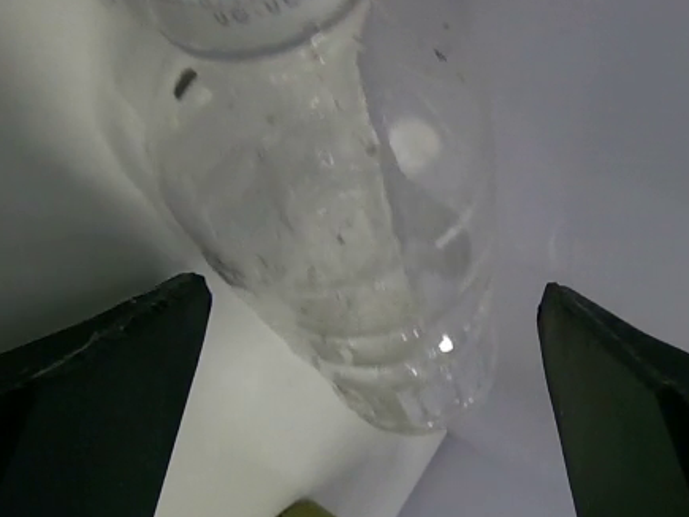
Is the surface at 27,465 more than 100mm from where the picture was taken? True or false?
false
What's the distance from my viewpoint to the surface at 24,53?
9.5cm
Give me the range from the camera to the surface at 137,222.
13.4cm
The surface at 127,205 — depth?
12.9cm
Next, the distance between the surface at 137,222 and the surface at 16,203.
2.9cm
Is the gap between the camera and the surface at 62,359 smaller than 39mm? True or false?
false
